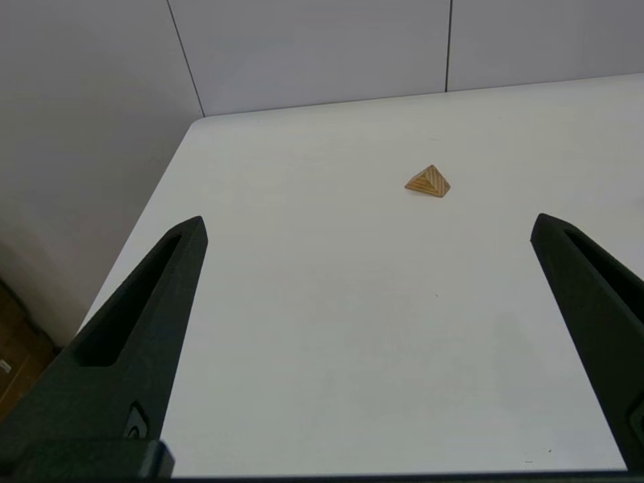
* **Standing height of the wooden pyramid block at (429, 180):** 0.7 in.
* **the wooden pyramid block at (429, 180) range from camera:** 19.2 in.
